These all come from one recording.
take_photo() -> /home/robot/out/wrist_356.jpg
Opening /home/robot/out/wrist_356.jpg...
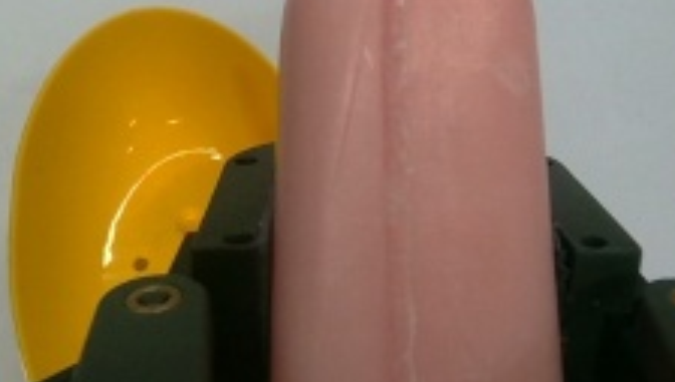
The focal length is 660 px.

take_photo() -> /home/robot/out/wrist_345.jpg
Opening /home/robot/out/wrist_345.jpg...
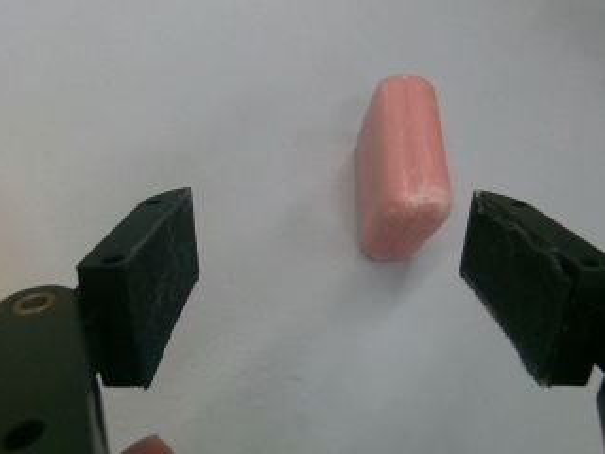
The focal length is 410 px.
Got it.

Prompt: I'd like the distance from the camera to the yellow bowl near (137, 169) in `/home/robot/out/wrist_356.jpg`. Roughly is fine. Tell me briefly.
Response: I'd say 17 cm.

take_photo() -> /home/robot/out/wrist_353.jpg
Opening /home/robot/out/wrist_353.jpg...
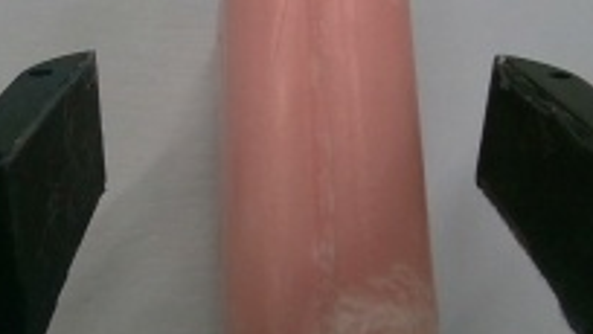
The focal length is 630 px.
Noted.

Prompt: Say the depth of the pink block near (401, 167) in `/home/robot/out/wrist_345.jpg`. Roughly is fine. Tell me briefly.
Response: Maybe 17 cm.

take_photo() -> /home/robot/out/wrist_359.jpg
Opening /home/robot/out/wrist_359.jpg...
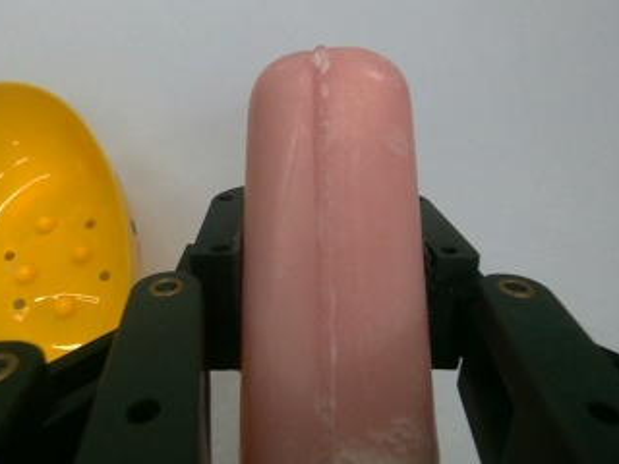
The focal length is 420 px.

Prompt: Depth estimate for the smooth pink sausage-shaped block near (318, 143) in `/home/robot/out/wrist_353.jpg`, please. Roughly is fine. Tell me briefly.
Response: Somewhere near 9 cm.

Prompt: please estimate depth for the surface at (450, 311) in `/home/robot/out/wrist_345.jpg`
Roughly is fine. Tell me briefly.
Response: About 20 cm.

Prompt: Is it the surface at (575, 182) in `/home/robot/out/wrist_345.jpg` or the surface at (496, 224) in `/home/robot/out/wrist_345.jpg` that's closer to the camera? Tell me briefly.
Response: Going with the surface at (496, 224) in `/home/robot/out/wrist_345.jpg`.

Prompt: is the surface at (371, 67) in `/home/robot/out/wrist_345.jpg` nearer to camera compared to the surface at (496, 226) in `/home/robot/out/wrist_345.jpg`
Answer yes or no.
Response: no

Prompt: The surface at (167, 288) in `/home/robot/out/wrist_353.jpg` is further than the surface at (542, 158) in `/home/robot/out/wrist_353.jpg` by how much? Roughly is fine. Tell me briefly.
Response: By about 4 cm.

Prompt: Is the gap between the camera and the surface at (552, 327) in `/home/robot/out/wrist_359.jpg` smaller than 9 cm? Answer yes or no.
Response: yes

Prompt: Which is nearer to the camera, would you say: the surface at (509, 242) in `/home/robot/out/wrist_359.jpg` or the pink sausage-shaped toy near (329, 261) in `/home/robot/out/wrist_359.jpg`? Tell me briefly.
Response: The pink sausage-shaped toy near (329, 261) in `/home/robot/out/wrist_359.jpg` is the nearer one.

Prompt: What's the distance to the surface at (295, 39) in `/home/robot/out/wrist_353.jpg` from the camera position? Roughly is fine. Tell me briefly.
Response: Close to 9 cm.

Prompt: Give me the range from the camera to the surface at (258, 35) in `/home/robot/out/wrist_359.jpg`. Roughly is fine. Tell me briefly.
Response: I'd estimate 25 cm.

